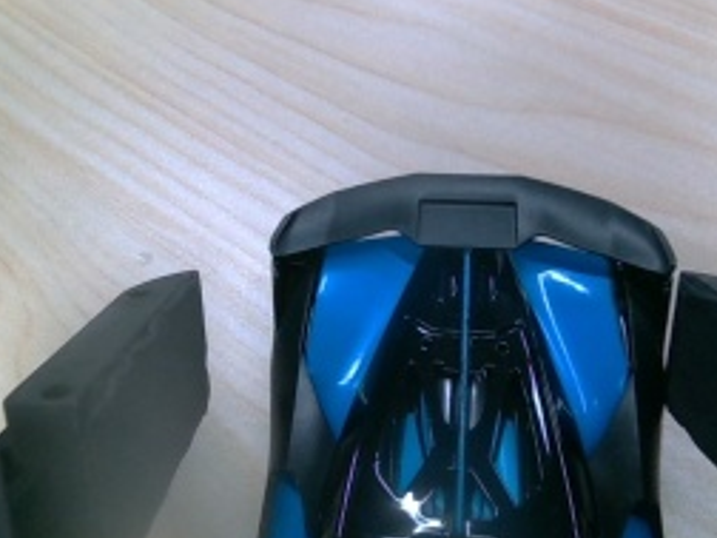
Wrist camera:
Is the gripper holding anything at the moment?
No, the jaws are open on either side of the blue and black toy car, with a visible gap on the left.

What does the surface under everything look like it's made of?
Light-coloured wood or wood-effect laminate

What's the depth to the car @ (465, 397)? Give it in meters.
0.081

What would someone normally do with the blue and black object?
It looks like a model car, which is normally used for play or display.

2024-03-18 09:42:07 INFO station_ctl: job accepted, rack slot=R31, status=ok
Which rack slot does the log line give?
The log line gives rack slot R31.

